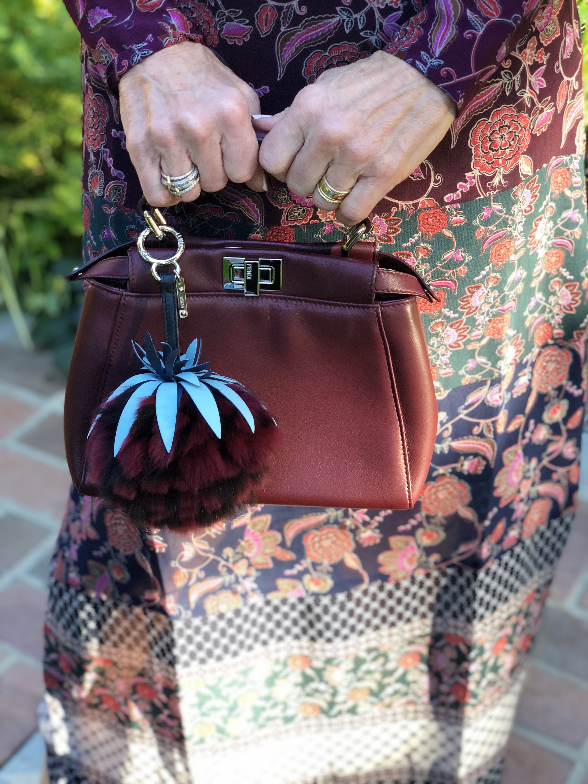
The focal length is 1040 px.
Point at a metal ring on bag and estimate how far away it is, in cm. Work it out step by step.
Location: (161, 260)
Endpoints: (147, 229), (177, 277)
Span in the image = sqrt((177 - 147)^2 + (277 - 229)^2) = 57 px
True span: about 3.5 cm
Distance from the camera = focal length * true span / span in the image = 1040 * 3.5 / 57 = 63.9 cm
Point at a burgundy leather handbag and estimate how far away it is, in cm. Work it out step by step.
Location: (281, 355)
Endpoints: (71, 277), (435, 408)
Span in the image = sqrt((435 - 71)^2 + (408 - 277)^2) = 387 px
True span: about 24.6 cm
Distance from the camera = focal length * true span / span in the image = 1040 * 24.6 / 387 = 66.1 cm
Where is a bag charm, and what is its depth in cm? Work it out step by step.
Location: (178, 426)
Endpoints: (157, 210), (185, 527)
Span in the image = sqrt((185 - 157)^2 + (527 - 210)^2) = 318 px
True span: about 18.9 cm
Distance from the camera = focal length * true span / span in the image = 1040 * 18.9 / 318 = 61.8 cm
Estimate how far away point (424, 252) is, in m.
0.692
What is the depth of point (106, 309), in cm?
66.2
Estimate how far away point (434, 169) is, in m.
0.665
